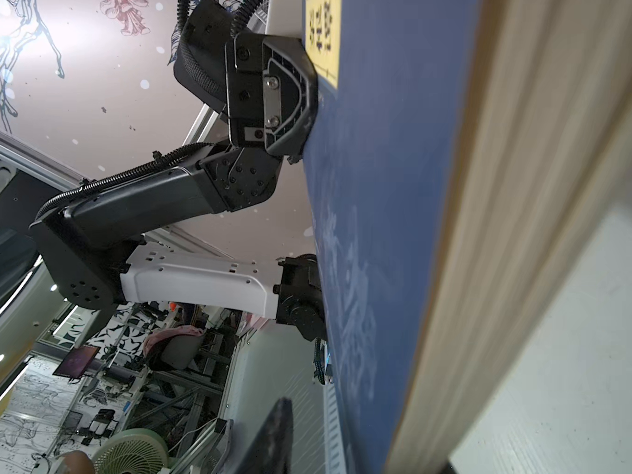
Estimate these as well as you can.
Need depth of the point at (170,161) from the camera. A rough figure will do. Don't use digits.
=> Three hundred forty-seven millimetres.
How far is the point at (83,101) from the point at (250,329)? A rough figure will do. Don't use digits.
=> Six hundred thirty-seven millimetres.
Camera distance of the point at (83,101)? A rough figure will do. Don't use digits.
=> Six hundred thirty-six millimetres.
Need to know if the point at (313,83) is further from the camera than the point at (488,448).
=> No.
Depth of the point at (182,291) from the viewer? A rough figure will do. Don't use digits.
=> Four hundred fifteen millimetres.
